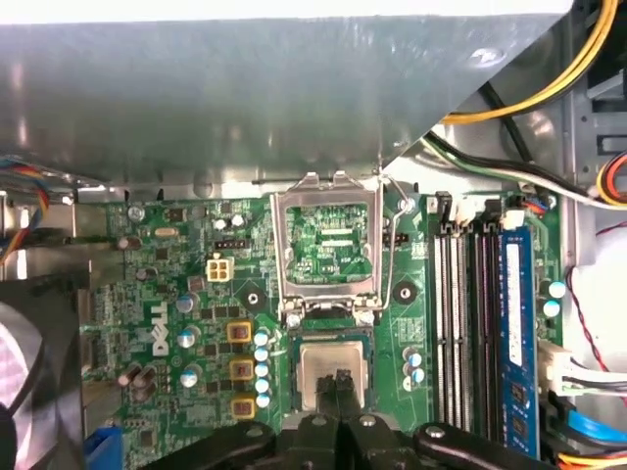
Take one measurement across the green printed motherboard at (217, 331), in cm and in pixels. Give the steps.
Physical size ≈ 17.0 cm
Edges: (91, 337), (436, 321)
Size in pixels = √((436 − 91)² + (337 − 321)²) = 345 px
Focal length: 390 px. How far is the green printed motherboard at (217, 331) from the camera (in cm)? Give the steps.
Distance from the camera = focal length × physical size / size in pixels = 390 × 17.0 / 345 = 19.2 cm
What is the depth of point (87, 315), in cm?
18.4
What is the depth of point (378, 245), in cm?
17.5
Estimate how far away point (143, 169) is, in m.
0.15
